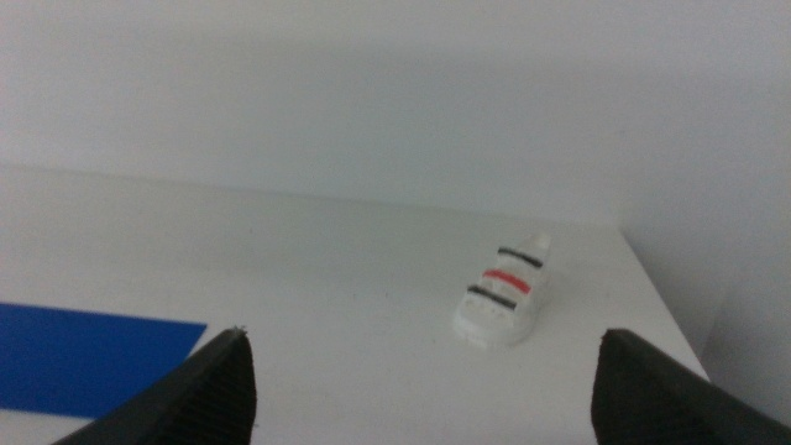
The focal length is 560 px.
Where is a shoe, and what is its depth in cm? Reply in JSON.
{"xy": [502, 294], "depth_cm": 42.0}
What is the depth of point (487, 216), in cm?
64.2
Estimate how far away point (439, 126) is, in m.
0.611
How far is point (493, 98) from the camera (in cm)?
59.5
